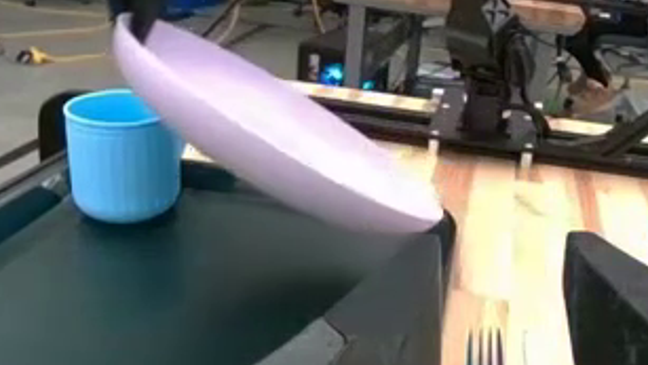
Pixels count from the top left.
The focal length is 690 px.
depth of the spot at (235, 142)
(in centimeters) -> It's about 40.0 centimeters away.
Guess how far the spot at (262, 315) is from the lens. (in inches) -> Estimated at 19.0 inches.
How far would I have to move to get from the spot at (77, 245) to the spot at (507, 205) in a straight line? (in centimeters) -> That's roughly 37.4 centimeters.
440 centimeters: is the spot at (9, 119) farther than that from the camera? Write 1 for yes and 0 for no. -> 0
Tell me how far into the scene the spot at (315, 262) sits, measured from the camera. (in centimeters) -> 54.7 centimeters or so.
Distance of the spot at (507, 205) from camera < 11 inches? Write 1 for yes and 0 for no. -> 0
